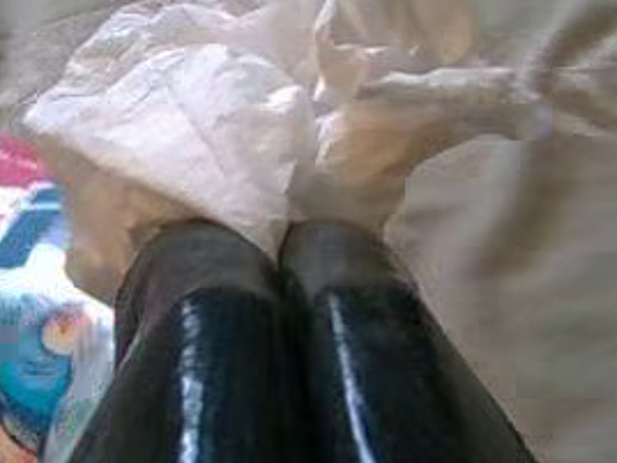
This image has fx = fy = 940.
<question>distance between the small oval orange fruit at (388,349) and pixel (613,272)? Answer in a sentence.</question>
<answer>No small oval orange fruit in view, so I can't say.</answer>
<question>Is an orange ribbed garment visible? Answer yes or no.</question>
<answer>No</answer>
